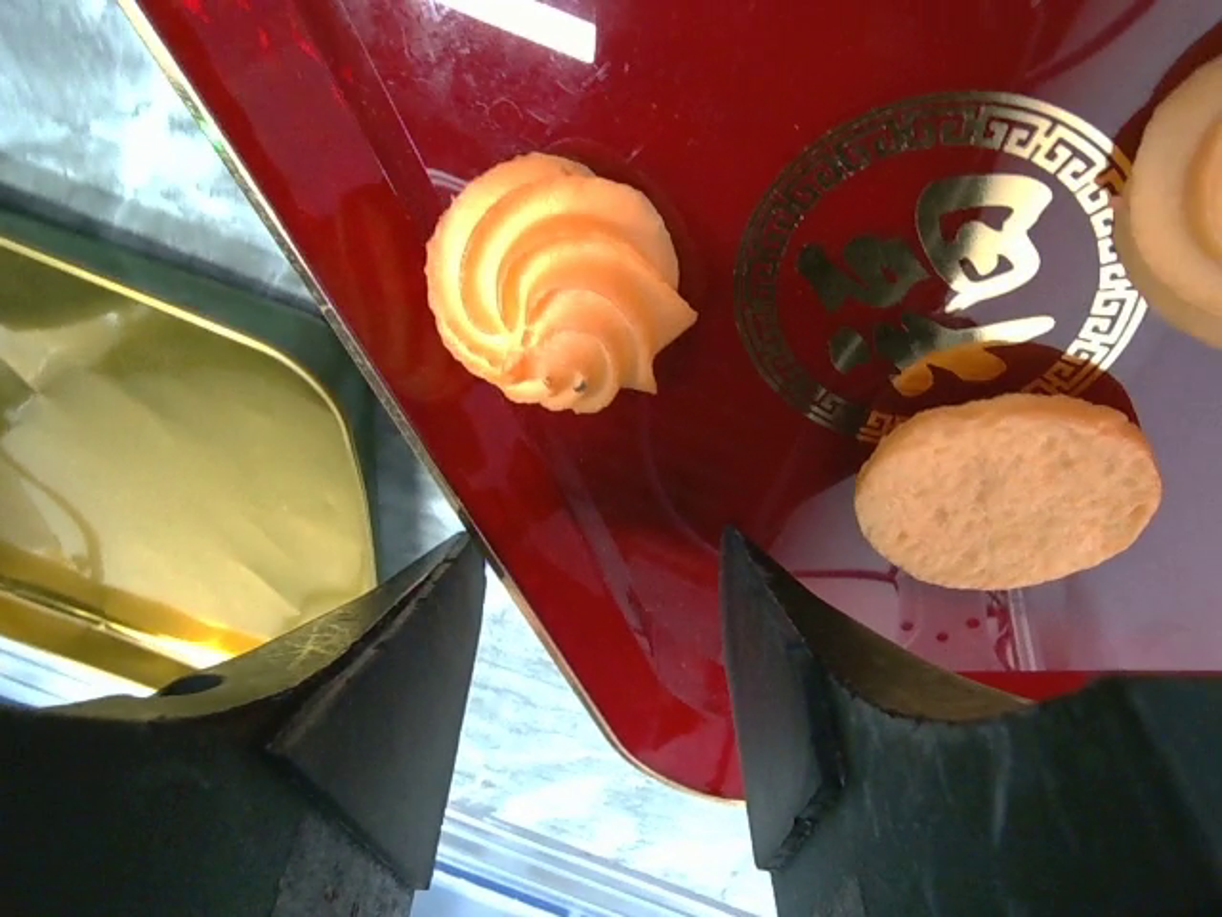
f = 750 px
Which side should I shove the red tray seen at (x=816, y=148) from, right or left, so it slides out of the frame across the more distant side edge? Answer: right
If this image were projected onto a see-through screen, is the red tray seen at (x=816, y=148) on the right or left for viewers behind the screen? Answer: left
